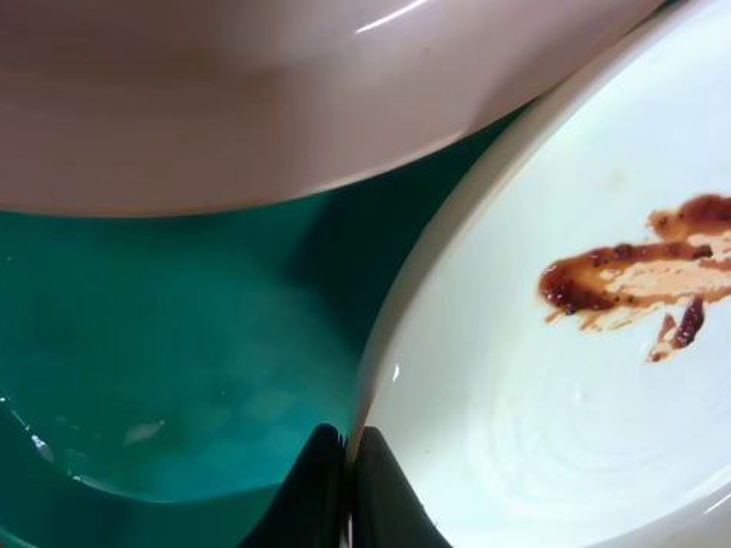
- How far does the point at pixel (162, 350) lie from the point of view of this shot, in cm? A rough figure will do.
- 11 centimeters
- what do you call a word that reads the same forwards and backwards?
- a palindrome
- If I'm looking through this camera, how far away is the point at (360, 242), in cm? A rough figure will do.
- 11 centimeters
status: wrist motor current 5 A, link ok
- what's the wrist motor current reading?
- the wrist motor current is 5 A.
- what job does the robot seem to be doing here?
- picking up dirty dishes, it looks like
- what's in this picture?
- a close-up of a dark gripper at the rim of a white dish smeared with brown sauce, next to a pinkish dish and a shiny teal surface.
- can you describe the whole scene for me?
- a white dish with a dark reddish-brown smear fills the right side, and dark gripper fingers are at its rim near the bottom. a glossy pinkish dish sits across the top left. between and below them is a shiny teal surface with a curved edge and bright glints at the lower left.
